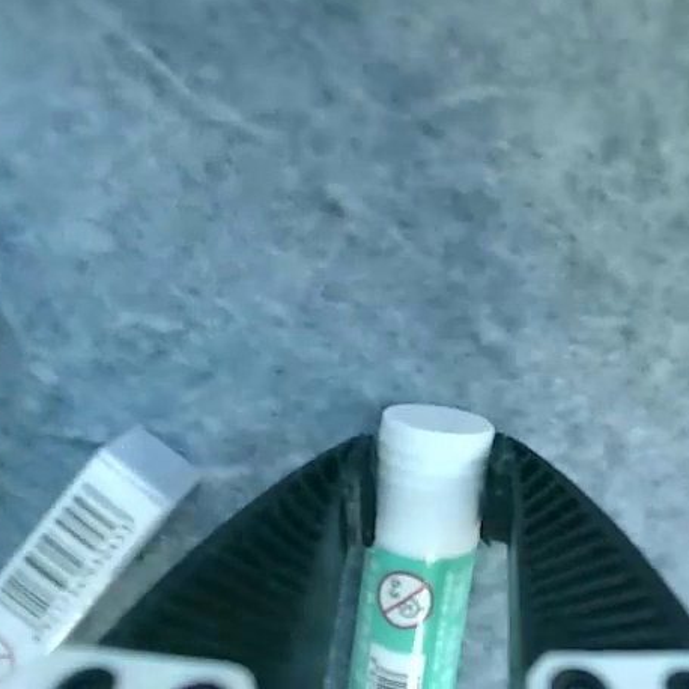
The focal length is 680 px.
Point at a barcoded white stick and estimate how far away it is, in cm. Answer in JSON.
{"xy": [66, 570], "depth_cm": 11.6}
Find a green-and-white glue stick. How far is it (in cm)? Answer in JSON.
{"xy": [426, 480], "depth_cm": 11.2}
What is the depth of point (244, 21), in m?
0.116
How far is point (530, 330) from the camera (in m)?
0.125
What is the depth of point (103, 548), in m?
0.115
